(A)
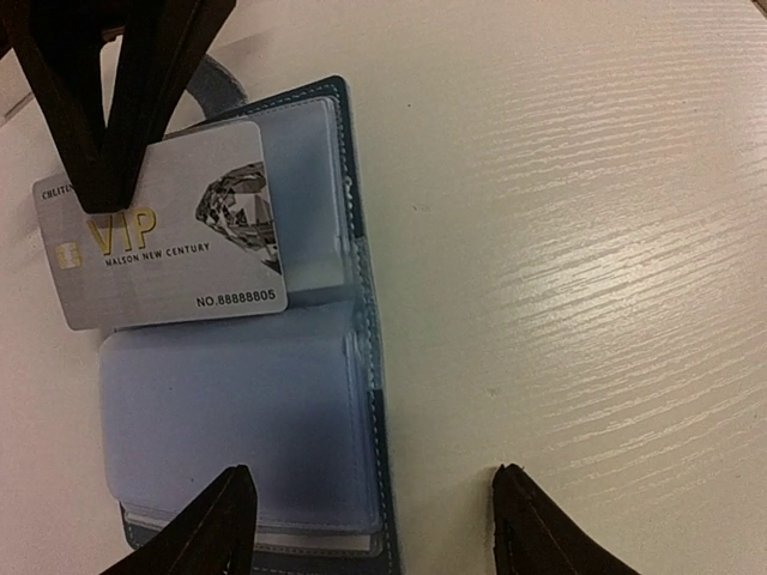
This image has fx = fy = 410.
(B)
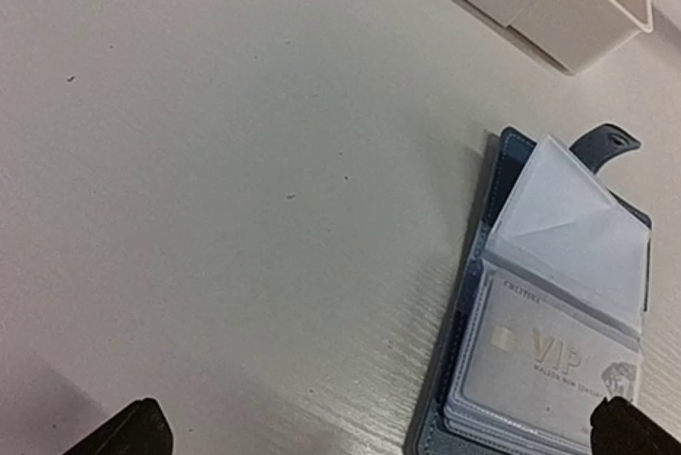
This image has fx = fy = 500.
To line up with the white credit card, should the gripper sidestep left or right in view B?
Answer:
right
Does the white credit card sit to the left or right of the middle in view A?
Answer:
left
